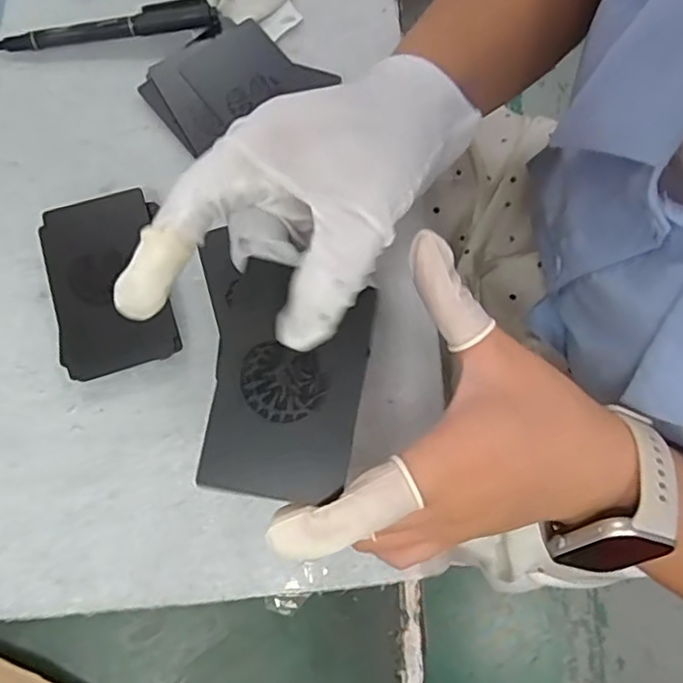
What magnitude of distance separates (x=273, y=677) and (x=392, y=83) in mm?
270

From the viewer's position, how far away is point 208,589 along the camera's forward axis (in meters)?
0.30

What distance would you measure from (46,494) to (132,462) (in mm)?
44

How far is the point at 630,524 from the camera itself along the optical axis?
0.24 m

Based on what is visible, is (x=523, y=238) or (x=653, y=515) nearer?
(x=653, y=515)

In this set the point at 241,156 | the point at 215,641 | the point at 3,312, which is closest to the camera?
the point at 241,156

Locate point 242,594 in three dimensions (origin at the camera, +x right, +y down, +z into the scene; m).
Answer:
(-0.048, 0.122, 0.297)

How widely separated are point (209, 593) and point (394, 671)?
0.10 meters

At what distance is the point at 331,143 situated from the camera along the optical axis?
8.66 inches

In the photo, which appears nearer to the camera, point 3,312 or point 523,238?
point 3,312

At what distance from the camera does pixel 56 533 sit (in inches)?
11.86

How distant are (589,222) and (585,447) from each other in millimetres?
119

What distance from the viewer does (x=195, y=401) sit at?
0.31m

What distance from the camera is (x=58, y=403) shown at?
315 mm

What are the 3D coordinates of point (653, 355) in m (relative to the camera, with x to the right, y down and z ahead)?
(0.133, 0.006, 0.262)

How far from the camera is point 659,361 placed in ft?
0.85

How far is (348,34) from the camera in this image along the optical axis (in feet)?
1.20

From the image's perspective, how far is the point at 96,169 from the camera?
0.34m

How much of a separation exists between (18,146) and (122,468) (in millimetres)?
191

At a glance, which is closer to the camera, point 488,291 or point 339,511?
point 339,511

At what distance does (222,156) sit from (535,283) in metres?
0.26

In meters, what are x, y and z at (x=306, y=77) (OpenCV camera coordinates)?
(-0.020, -0.153, 0.356)

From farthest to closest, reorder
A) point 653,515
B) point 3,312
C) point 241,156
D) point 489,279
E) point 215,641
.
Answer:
point 489,279, point 3,312, point 215,641, point 653,515, point 241,156
